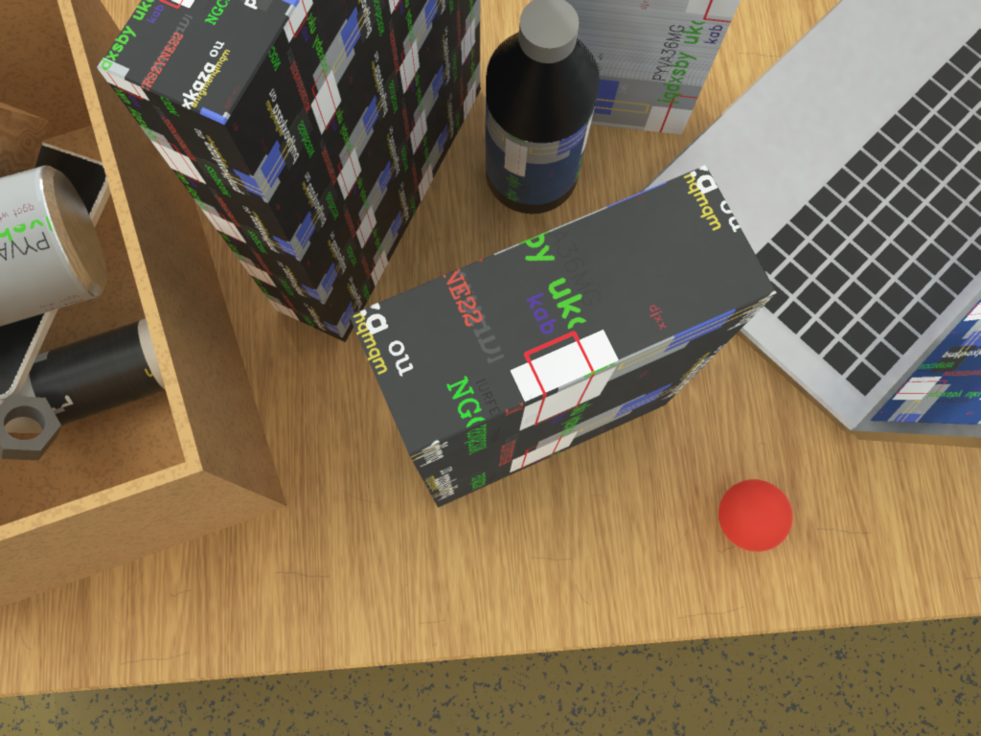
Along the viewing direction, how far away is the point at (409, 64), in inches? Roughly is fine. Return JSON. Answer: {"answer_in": 18}
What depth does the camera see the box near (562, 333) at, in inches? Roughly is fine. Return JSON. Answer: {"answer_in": 14}
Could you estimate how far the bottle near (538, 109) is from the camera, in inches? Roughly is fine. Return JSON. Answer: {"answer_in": 19}
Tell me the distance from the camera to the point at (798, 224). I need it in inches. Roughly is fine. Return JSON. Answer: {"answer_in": 23}
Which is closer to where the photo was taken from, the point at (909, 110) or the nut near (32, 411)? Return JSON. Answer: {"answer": "nut near (32, 411)"}
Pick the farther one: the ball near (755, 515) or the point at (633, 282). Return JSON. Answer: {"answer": "ball near (755, 515)"}
